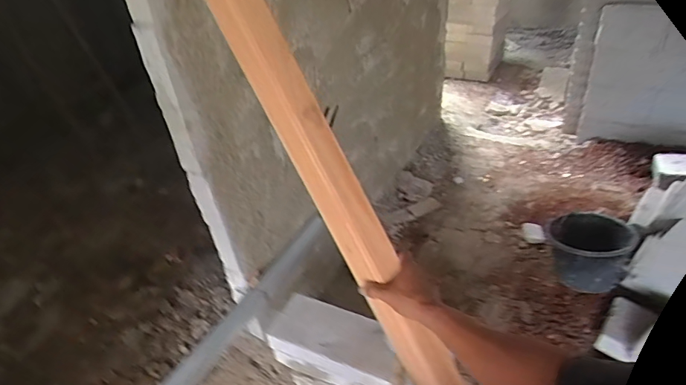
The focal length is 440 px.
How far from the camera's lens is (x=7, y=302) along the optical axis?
207.8cm

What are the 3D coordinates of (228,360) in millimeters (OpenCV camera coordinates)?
(-431, 629, 1641)

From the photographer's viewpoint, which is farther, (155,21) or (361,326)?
(361,326)

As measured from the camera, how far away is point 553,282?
1.611 metres

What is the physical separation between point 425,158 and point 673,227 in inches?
53.11

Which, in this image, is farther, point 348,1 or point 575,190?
point 575,190

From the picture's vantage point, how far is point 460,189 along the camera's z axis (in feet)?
7.889

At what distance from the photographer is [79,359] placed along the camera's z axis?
1.749 meters

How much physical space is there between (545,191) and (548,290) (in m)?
0.714

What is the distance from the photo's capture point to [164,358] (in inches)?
66.80

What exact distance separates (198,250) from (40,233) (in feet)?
3.394

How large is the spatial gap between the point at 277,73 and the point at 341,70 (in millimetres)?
1116

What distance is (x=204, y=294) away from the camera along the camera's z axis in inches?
75.59

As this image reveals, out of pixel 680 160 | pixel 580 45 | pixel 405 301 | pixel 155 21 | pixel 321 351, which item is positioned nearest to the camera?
pixel 405 301

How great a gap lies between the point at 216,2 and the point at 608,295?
1570 mm

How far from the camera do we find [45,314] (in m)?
1.970

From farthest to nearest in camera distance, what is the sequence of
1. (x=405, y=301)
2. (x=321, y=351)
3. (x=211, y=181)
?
(x=321, y=351) > (x=211, y=181) > (x=405, y=301)

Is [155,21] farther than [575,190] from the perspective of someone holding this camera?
No

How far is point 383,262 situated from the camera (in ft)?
2.233

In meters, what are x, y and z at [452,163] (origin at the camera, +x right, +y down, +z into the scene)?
(0.641, -0.169, 2.575)

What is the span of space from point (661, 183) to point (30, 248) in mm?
3187

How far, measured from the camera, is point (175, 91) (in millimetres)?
1070

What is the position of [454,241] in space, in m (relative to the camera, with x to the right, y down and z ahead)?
(0.515, 0.228, 2.015)
